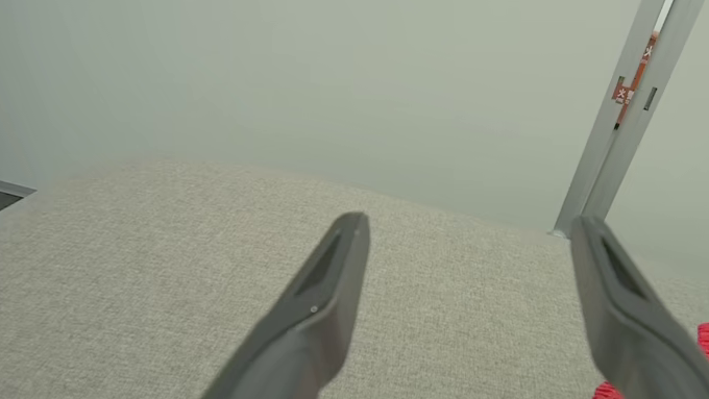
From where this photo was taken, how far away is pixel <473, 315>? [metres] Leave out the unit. 0.339
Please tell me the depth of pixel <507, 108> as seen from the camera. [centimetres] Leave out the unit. 72.7
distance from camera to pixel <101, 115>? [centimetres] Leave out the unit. 88.5
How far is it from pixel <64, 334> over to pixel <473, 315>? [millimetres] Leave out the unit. 235
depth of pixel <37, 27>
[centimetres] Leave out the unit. 84.9
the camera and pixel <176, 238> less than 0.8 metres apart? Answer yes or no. yes
